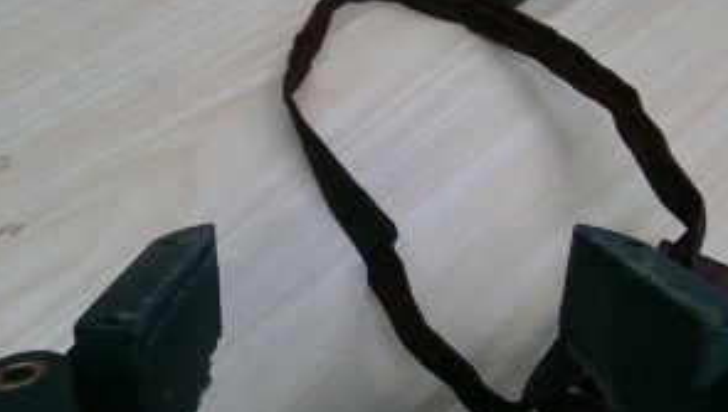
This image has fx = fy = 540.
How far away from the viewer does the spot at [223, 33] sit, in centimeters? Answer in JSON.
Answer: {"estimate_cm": 20}
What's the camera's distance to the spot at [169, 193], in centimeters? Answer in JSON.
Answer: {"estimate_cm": 17}
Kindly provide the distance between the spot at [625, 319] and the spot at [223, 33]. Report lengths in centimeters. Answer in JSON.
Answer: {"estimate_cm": 17}
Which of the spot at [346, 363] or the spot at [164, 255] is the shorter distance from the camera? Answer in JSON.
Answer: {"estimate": "spot at [164, 255]"}
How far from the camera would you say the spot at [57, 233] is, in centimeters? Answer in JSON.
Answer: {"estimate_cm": 16}
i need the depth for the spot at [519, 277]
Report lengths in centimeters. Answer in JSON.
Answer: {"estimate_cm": 16}
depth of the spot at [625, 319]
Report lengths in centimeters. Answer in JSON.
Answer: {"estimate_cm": 8}
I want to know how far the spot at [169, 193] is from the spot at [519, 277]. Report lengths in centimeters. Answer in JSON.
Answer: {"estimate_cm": 11}
